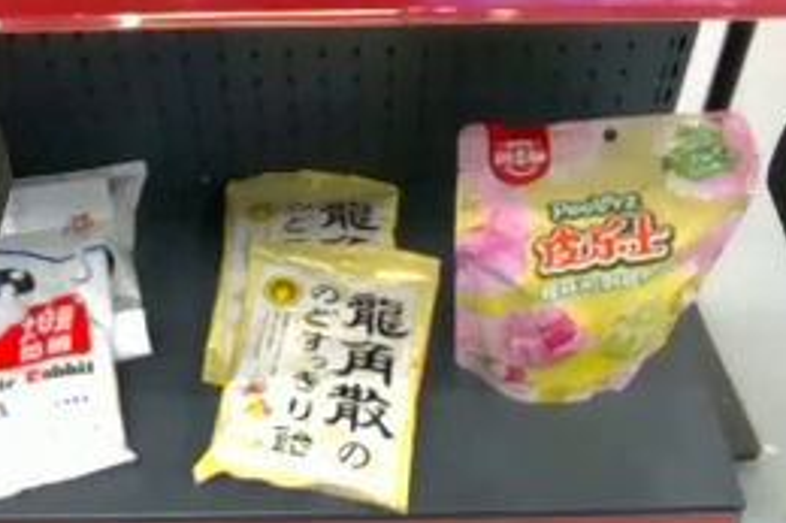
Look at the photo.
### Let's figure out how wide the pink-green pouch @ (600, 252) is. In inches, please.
6

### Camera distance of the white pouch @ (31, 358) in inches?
26

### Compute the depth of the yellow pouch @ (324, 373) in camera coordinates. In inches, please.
26

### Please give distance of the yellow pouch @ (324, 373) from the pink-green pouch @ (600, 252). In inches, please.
8

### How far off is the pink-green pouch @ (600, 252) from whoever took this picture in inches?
23

